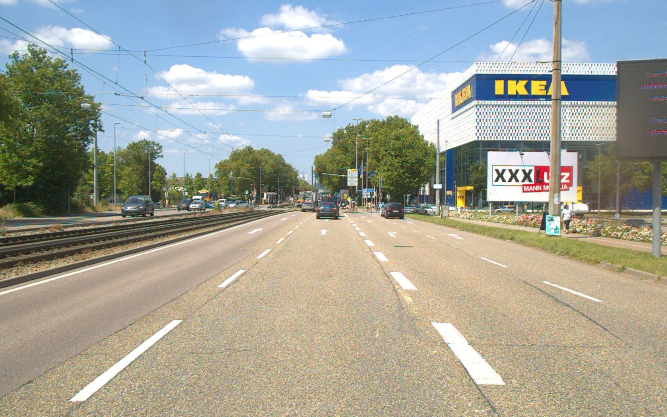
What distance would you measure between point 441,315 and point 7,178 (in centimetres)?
5405

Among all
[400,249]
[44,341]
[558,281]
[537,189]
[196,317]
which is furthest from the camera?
[537,189]

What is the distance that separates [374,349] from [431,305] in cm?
281

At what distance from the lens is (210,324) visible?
7.78m

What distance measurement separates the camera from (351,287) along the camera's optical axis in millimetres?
11203

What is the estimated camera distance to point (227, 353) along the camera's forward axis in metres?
6.48

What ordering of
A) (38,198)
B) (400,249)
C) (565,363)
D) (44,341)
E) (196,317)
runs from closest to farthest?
(565,363), (44,341), (196,317), (400,249), (38,198)

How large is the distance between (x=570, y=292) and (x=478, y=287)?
1654 millimetres

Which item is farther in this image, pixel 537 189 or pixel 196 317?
pixel 537 189

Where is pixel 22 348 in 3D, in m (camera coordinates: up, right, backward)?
(-1.35, -3.16, -6.50)

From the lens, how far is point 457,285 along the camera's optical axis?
11952mm

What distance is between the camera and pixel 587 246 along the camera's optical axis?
71.9ft

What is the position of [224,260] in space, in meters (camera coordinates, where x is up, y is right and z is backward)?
(-1.25, -2.73, -15.87)

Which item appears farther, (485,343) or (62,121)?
(62,121)

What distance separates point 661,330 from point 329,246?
14.2 meters

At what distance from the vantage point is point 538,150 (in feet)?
184

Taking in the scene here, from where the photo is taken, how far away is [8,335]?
7120 mm

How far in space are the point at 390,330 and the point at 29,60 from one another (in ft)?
198

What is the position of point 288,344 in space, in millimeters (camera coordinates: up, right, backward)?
(-1409, -486, -6888)

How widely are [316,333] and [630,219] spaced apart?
33.0 m

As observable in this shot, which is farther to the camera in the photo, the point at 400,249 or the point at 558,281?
the point at 400,249

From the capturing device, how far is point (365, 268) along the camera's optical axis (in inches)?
584

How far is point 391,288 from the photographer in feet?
36.4
